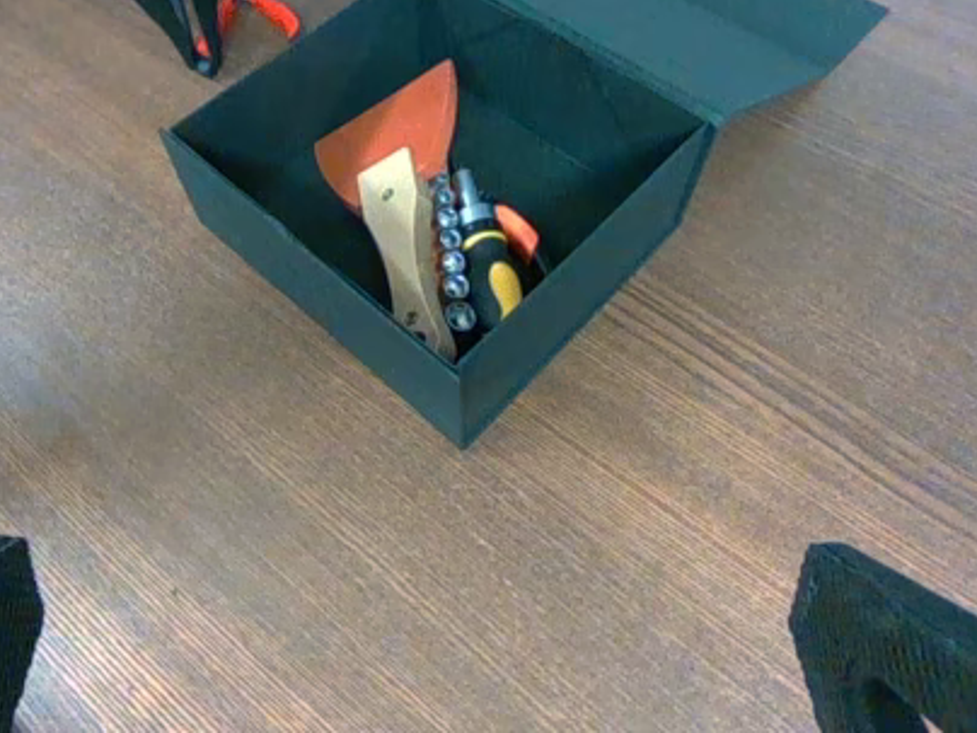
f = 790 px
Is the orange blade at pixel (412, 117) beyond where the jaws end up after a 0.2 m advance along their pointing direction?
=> yes
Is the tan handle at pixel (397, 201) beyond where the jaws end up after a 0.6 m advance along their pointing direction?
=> no
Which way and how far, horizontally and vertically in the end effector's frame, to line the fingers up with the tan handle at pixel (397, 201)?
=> Move 11 mm to the left and 54 mm down.
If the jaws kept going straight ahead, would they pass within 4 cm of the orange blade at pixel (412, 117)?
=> yes
